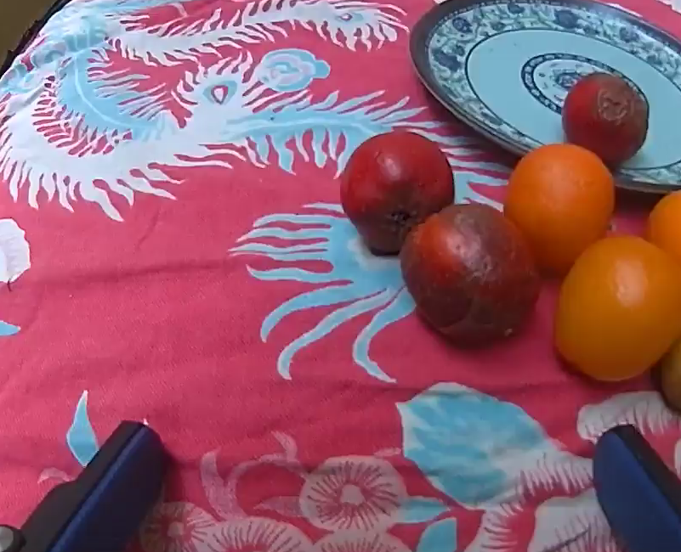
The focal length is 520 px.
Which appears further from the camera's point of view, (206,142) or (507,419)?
(206,142)

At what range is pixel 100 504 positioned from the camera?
0.082 m

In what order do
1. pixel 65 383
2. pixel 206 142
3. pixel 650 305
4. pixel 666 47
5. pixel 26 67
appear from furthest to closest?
pixel 26 67, pixel 666 47, pixel 206 142, pixel 65 383, pixel 650 305

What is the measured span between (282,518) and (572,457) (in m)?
0.067

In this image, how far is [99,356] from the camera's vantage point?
0.427 feet

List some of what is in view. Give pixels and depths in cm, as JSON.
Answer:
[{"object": "blue-and-white plate", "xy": [467, 28], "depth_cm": 21.2}, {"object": "tablecloth", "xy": [195, 312], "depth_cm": 13.7}]

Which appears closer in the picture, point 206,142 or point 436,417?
point 436,417

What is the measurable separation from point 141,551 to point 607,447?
0.342 feet

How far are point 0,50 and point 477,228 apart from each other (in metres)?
1.920

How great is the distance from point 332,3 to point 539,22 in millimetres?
106

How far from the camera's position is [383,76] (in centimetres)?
20.0

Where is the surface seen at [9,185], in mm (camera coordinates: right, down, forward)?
(-134, -36, 177)

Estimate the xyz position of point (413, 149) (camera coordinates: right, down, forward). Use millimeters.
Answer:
(19, -33, 130)

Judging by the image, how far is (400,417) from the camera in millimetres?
116

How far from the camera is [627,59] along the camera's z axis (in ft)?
0.674

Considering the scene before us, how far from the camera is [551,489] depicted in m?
0.102

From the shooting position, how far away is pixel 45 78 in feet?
0.732

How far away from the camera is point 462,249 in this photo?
0.111 metres
